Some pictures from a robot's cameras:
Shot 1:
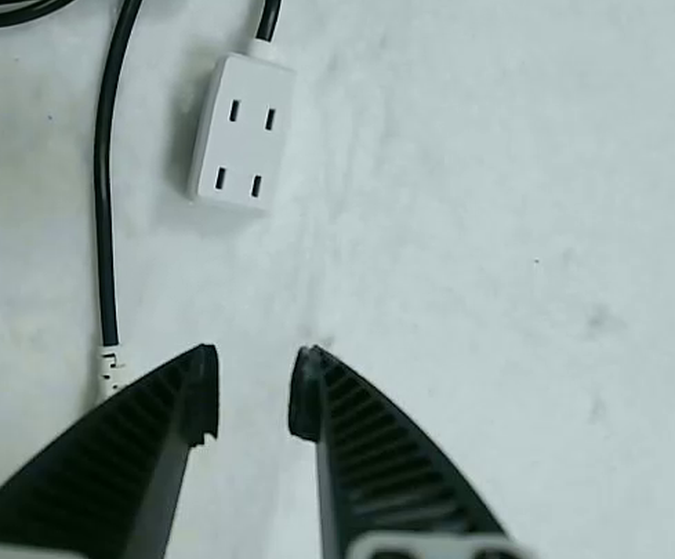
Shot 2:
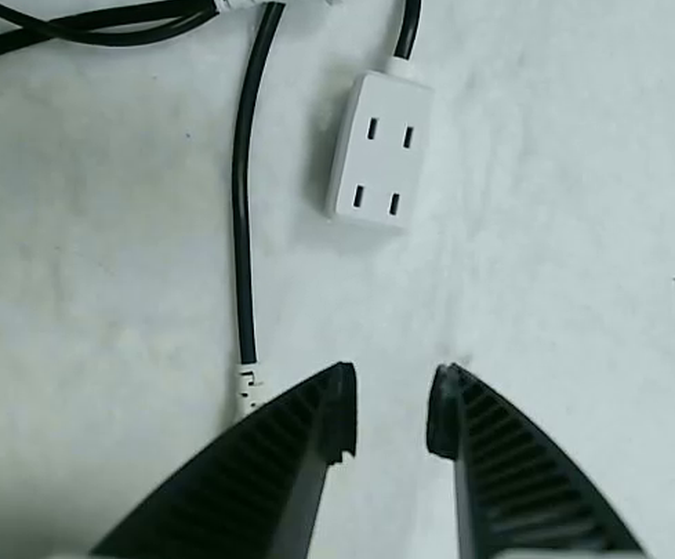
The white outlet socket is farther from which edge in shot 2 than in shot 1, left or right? left
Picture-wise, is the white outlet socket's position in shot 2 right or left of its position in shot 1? right
